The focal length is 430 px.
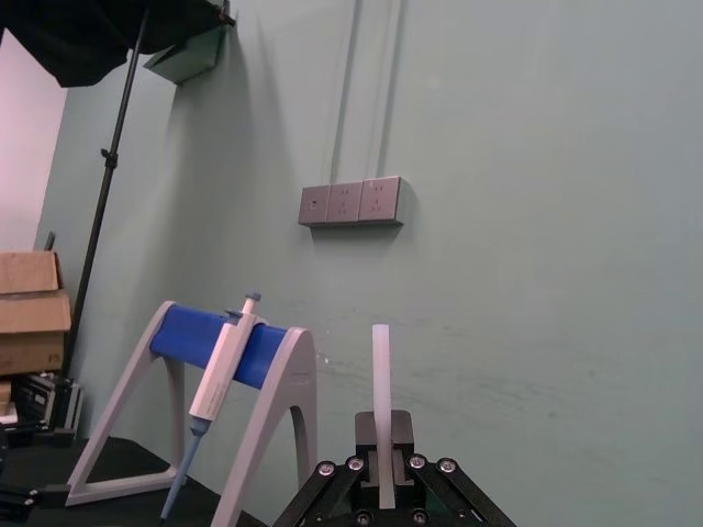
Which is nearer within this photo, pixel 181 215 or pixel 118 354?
pixel 181 215

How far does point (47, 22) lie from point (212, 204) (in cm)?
56.6

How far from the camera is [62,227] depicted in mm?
2063

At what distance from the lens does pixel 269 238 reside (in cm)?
108.2

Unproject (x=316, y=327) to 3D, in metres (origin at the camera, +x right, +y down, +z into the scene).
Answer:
(-0.084, 0.124, 0.936)

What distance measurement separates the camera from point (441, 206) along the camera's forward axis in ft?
2.620

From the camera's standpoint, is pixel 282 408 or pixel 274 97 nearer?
pixel 282 408

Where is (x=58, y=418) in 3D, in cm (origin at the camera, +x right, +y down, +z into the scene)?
(-73.0, 36.5, 105.3)

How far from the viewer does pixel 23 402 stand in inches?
61.07

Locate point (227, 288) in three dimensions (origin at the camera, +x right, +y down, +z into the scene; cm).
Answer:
(-34.1, 4.7, 115.2)

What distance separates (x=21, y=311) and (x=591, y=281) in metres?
1.816

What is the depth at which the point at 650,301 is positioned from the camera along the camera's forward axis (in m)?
0.575

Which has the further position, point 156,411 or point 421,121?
point 156,411

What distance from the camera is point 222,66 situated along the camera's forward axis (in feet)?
4.489

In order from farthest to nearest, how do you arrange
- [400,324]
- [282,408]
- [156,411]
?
[156,411], [400,324], [282,408]

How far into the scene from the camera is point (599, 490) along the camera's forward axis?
1.881 feet

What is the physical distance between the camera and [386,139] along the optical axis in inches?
35.67

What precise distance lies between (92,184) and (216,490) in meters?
1.513

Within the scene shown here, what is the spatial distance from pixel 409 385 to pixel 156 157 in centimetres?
127.5

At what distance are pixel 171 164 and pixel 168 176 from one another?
43 mm

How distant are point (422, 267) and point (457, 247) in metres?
0.076

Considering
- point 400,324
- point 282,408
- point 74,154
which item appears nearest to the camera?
point 282,408

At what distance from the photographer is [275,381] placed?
432 mm
